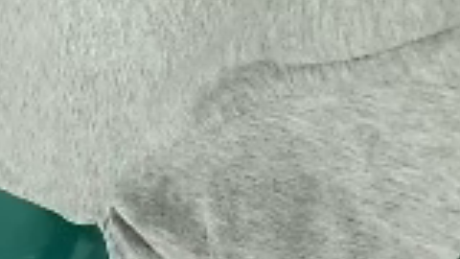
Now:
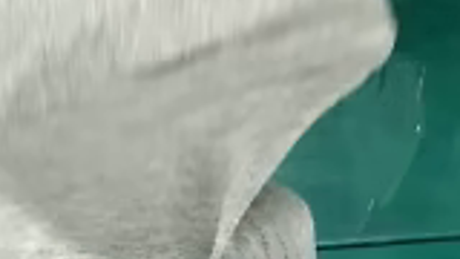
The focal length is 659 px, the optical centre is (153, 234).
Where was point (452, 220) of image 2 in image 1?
out of view
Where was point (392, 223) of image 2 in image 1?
out of view
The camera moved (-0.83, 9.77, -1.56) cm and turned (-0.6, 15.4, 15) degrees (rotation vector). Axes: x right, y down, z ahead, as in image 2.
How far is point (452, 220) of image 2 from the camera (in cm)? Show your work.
In image 1: out of view, so can't triangulate
Estimated depth ≈ 31.2 cm
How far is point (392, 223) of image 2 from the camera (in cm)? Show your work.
In image 1: out of view, so can't triangulate
Estimated depth ≈ 32.2 cm
